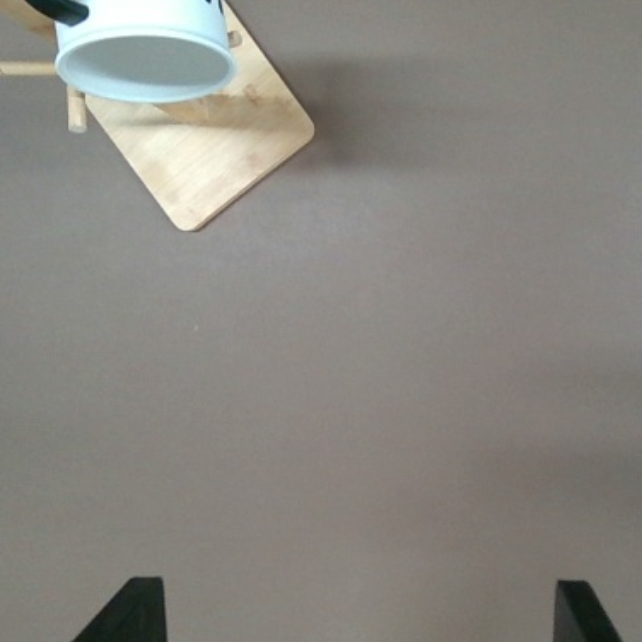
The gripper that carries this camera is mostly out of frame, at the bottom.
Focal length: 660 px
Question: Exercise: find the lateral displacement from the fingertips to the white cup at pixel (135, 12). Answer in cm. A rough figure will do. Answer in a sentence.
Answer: The lateral move that lines the hand up with the white cup at pixel (135, 12) is 12 centimetres left.

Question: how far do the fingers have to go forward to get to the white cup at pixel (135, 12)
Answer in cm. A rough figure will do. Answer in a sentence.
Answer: Along where the gripper points, the separation between its tips and the white cup at pixel (135, 12) is 18 centimetres.

